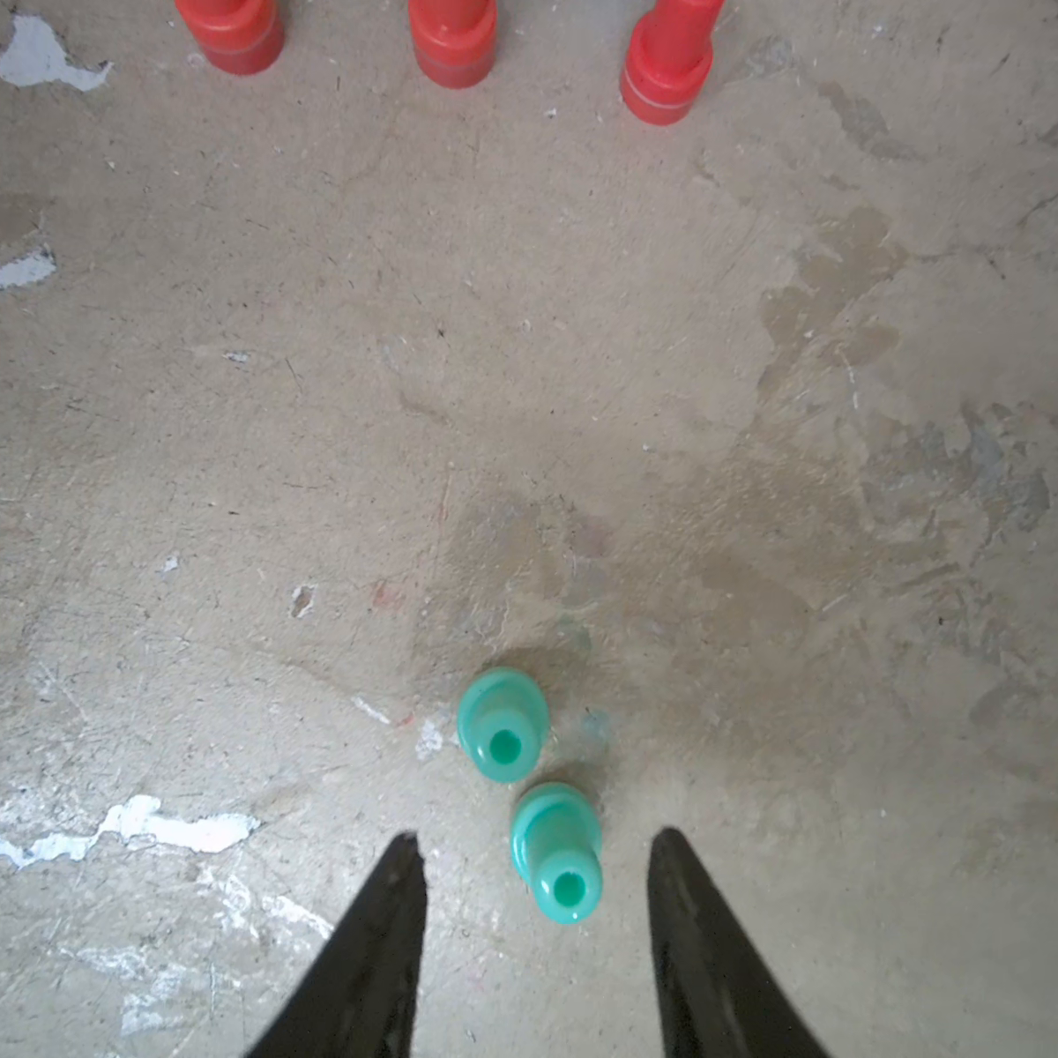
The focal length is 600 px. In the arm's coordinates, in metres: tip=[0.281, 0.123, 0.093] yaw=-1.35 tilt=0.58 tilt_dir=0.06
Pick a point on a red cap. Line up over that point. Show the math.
Red cap: at (669, 60)
Where the gripper would land: (515, 773)
Offset right in the image ≈ 0.044 m
Offset up in the image ≈ 0.188 m
Image right, in the arm's axes = (cos(yaw), sin(yaw)) = (cos(-1.35), sin(-1.35)) = (0.219, -0.976)
Image up, in the arm's axes = (-sin(yaw), cos(yaw)) = (0.976, 0.219)
Move = offset right × image right + offset up × image up = 0.044 × (0.219, -0.976) + 0.188 × (0.976, 0.219) = (0.193, -0.002) m
Goal = tip + move = (0.281, 0.123) + (0.193, -0.002) = (0.474, 0.121) m
Distance to move = √(0.193² + (-0.002)²) = 0.193 m
Lined up already (within 0.02 m)? 0.193 ≥ 0.02, so no
